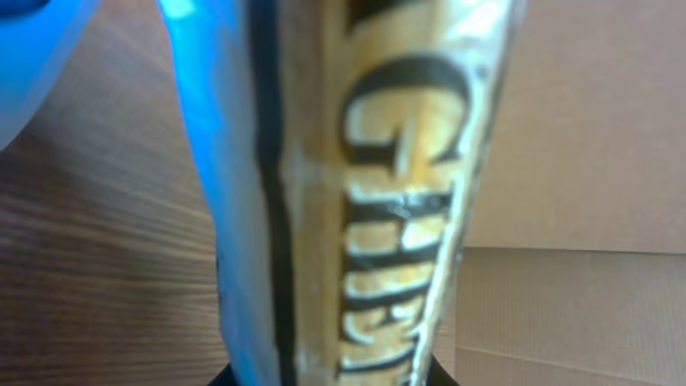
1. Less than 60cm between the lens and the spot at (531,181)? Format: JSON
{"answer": true}
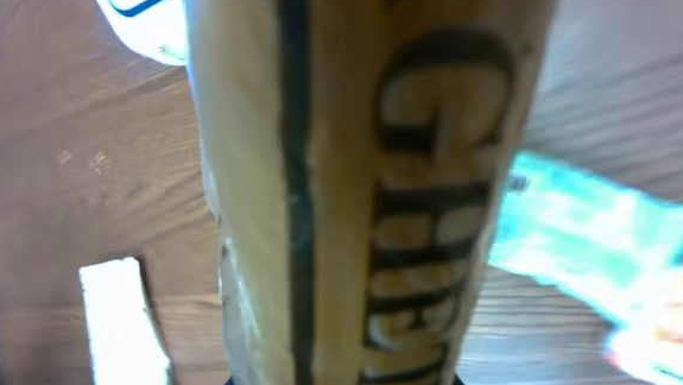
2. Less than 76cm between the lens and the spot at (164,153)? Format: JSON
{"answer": true}
